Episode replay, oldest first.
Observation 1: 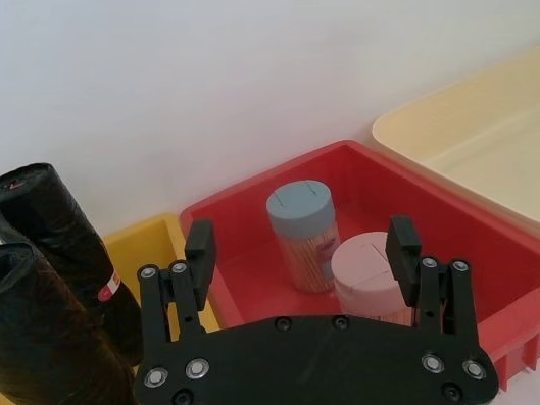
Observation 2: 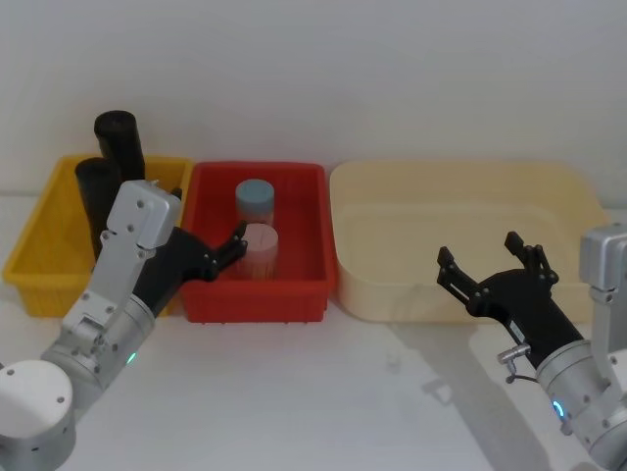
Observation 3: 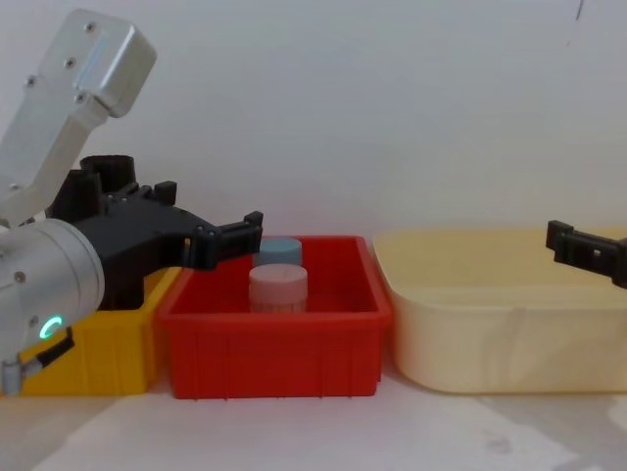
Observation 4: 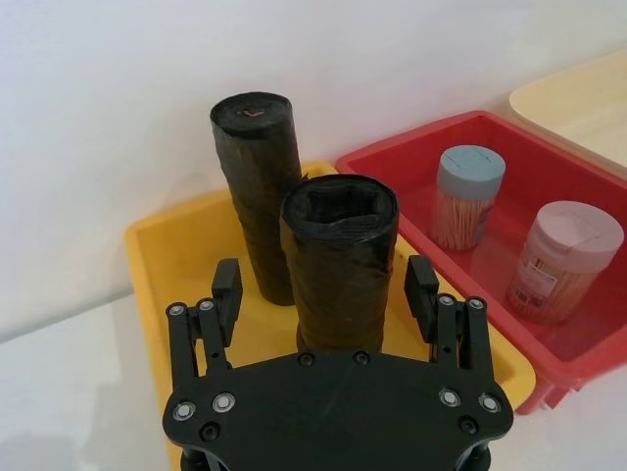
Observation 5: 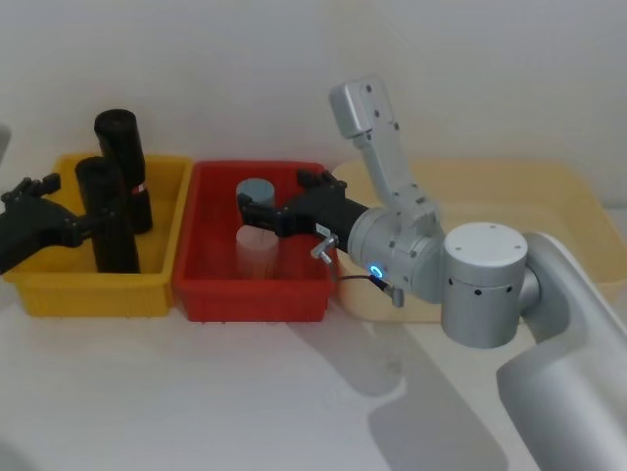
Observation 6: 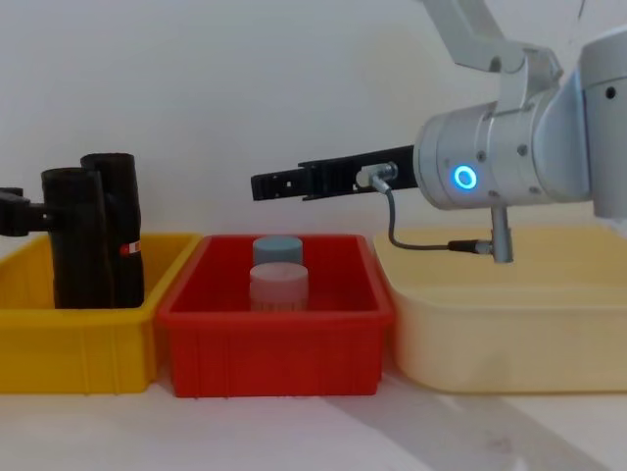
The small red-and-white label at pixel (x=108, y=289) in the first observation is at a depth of 27.5 cm.
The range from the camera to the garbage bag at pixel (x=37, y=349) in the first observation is 17.0 cm.
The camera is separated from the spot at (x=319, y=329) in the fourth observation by 18.8 cm.
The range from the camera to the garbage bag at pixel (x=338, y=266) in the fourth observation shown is 15.1 cm.
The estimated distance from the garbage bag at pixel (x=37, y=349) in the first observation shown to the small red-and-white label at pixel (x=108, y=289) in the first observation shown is 10.5 cm.
